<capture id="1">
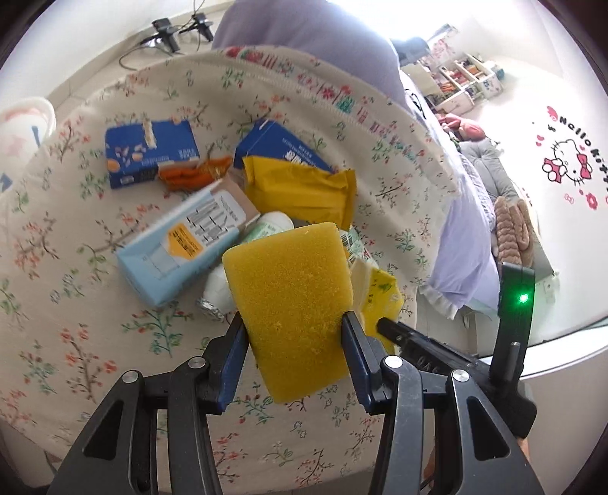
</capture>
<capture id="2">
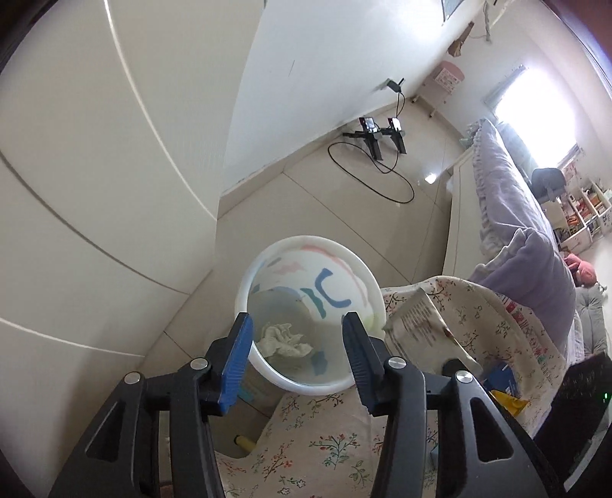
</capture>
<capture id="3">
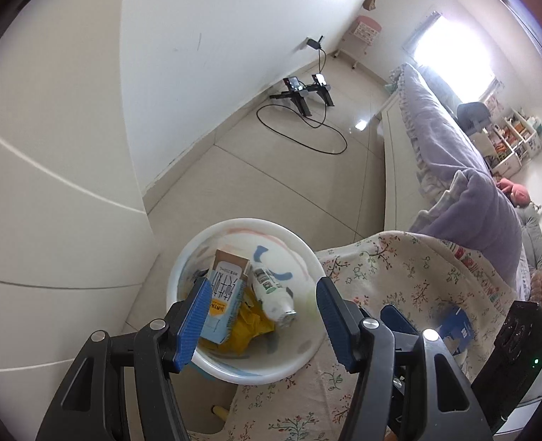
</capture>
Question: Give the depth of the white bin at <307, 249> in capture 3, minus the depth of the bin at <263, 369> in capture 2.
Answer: 60 mm

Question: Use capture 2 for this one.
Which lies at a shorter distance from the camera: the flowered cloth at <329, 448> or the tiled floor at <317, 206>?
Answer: the flowered cloth

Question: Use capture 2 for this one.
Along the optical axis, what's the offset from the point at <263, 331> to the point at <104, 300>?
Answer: around -210 mm

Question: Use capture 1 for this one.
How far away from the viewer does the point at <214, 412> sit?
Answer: around 59 mm

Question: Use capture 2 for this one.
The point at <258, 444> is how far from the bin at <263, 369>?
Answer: around 189 mm

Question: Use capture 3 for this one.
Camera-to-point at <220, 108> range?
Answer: around 604 mm

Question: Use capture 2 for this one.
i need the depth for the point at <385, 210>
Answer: around 906 mm

